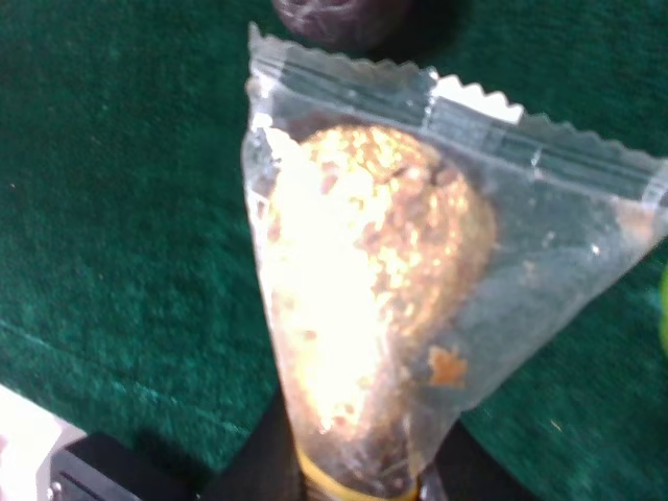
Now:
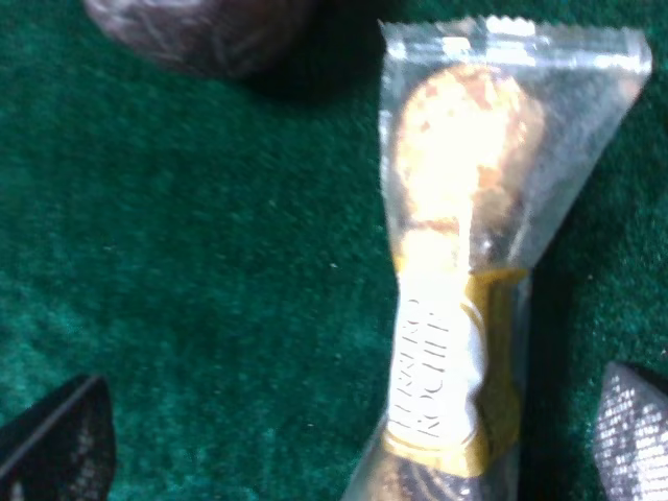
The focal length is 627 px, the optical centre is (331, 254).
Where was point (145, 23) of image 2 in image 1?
[319, 21]
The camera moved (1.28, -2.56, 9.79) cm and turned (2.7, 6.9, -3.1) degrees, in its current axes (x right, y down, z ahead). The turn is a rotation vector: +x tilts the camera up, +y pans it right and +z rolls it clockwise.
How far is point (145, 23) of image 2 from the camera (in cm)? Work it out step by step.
Same point in image 1: (319, 21)
Lens distortion: small
With the camera's turn undone = (319, 21) rotated by (-2.7, -6.9, 3.1) degrees = (256, 50)
Parallax in x = 256 - 145 = 111 px
Pixels from centre = 256 - 331 = -75 px
Depth = (focal length * move right - pixels from centre * move ahead) / parallax = (627 * 1.28 - (-75) * 9.79) / 111 = (802.56 - (-734.25)) / 111 = 1536.81 / 111 = 13.8 cm
